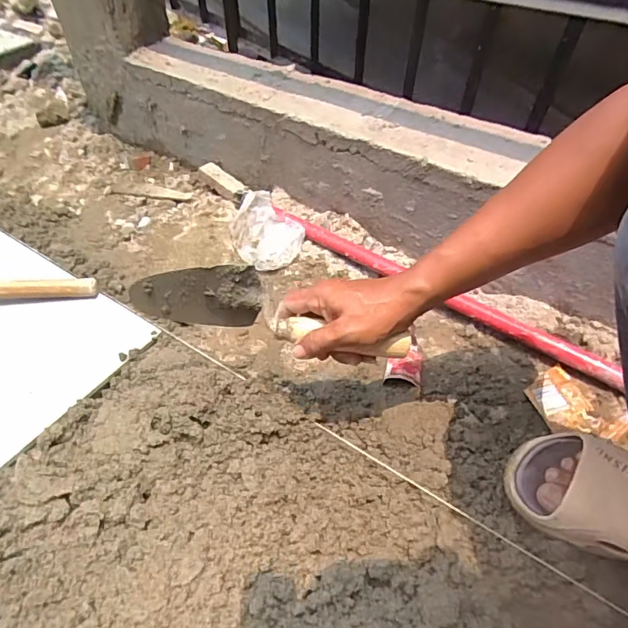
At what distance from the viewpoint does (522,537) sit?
0.484m

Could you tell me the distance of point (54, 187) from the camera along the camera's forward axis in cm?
89.3

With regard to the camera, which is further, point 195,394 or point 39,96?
point 39,96

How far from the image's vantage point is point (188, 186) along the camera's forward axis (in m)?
0.855

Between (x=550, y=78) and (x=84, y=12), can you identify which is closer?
(x=84, y=12)

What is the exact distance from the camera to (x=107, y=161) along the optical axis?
922 millimetres

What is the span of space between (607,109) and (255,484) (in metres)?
0.443

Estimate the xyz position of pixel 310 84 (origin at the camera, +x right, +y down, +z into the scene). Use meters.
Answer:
(-0.008, -0.355, 0.754)

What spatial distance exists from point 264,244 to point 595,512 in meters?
0.548

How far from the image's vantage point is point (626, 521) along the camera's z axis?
1.427ft

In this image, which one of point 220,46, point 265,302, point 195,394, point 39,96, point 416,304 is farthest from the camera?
point 220,46

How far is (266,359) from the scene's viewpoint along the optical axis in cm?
63.5

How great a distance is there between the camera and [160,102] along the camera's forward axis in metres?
0.816

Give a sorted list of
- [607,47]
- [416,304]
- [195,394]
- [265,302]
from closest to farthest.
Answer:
[416,304], [265,302], [195,394], [607,47]

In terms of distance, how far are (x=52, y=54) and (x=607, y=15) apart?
117.0cm

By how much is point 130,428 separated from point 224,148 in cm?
50.4

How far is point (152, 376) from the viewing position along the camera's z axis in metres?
0.571

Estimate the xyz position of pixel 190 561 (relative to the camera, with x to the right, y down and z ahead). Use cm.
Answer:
(-11.8, 23.6, 43.6)

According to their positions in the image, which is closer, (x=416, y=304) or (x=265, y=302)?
(x=416, y=304)

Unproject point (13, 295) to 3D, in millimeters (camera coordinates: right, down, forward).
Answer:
(-405, -24, 625)

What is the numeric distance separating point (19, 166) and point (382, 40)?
3.043 ft

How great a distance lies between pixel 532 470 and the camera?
484 mm

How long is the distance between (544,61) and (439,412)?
77.3 cm
